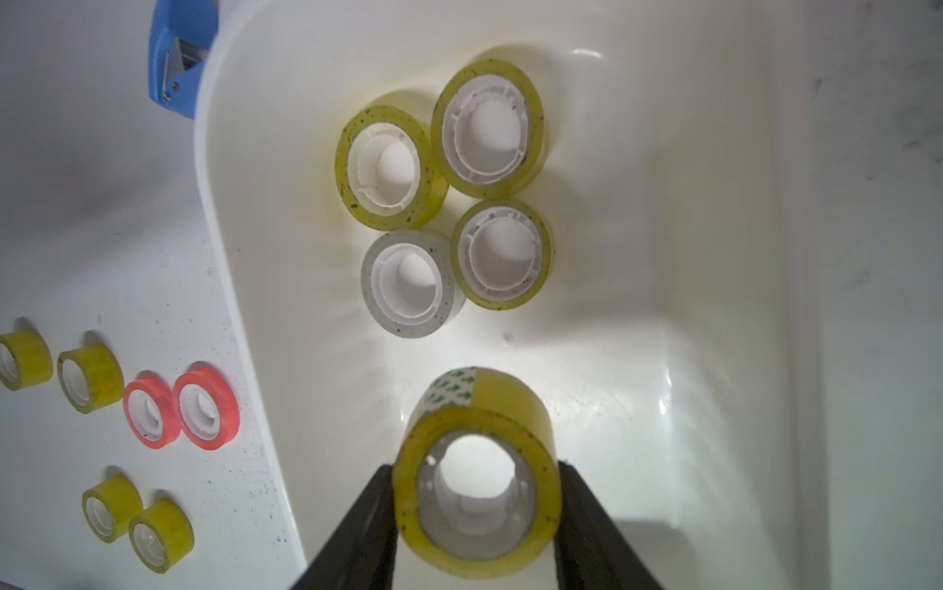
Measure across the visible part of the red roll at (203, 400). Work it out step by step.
Actual span ≈ 5.3 cm
Edges: (192, 370), (221, 446)
Span in the image = √((221 - 192)² + (446 - 370)²) = 81 px
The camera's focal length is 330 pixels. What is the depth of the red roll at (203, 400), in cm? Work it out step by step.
Distance = focal length · actual span / span in the image = 330 · 5.3 / 81 = 21.6 cm
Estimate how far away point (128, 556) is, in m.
0.314
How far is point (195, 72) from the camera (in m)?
0.160
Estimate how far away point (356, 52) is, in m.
0.120
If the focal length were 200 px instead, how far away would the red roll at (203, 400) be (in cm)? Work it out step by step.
Distance = focal length · actual span / span in the image = 200 · 5.3 / 81 = 13.1 cm
